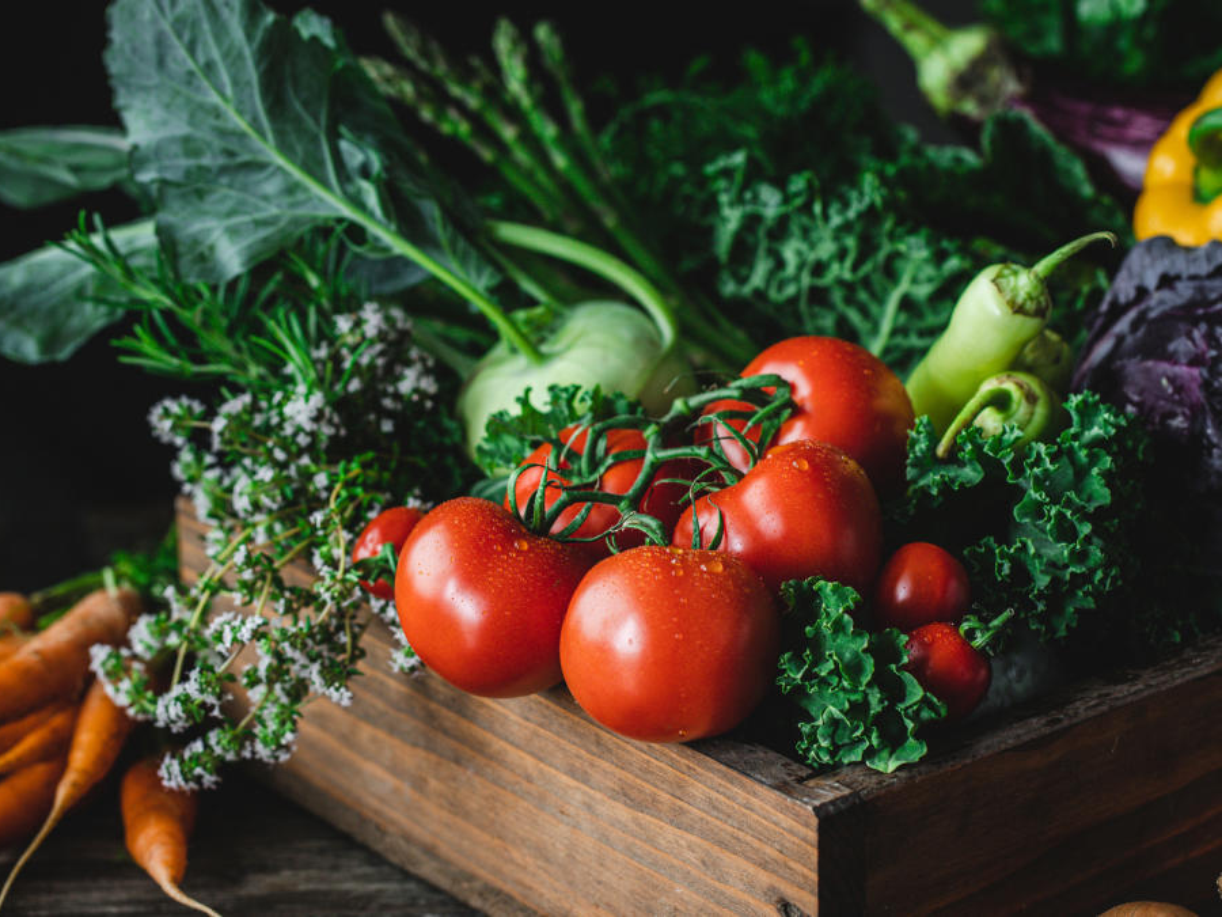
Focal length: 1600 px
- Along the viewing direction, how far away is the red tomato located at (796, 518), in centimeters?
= 46.5
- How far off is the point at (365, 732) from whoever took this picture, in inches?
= 23.1
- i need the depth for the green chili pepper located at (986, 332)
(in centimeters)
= 54.2
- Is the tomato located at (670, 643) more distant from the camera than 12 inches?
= Yes.
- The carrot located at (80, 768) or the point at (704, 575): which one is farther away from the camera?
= carrot located at (80, 768)
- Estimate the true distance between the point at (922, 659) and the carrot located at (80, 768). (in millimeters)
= 350
